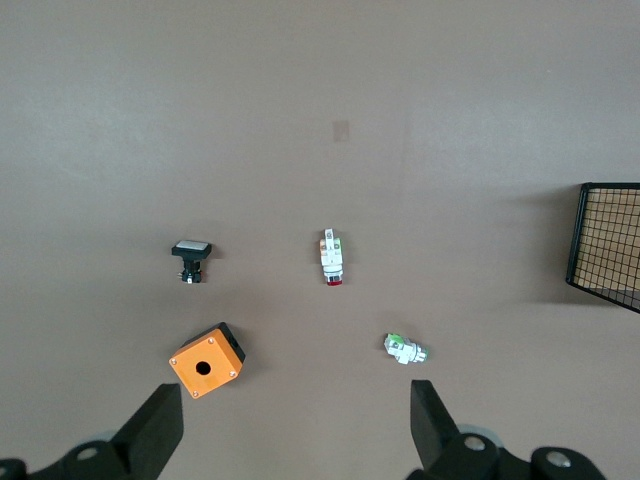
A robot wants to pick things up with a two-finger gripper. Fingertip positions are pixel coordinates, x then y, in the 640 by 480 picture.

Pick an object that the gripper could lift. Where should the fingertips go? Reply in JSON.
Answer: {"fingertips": [[396, 365], [414, 329]]}

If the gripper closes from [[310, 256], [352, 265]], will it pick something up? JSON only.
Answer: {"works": true}

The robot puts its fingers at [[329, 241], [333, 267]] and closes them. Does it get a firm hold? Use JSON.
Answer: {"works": false, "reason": "too_narrow"}

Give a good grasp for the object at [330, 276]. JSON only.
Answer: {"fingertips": [[314, 257], [347, 255]]}

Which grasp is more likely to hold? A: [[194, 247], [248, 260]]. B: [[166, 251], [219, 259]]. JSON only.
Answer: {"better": "B", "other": "finger_hits_object"}

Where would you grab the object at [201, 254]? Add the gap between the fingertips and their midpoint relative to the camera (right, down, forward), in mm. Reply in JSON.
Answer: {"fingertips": [[165, 249], [219, 261]], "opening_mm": 84, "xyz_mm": [-198, 17, 587]}

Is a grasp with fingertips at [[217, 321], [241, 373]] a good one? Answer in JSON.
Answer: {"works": true}

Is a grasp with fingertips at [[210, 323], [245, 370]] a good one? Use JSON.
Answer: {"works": true}

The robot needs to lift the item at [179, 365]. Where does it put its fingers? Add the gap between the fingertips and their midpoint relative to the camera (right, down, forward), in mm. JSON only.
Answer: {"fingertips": [[210, 323], [244, 371]], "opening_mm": 89, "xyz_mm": [-144, 156, 583]}

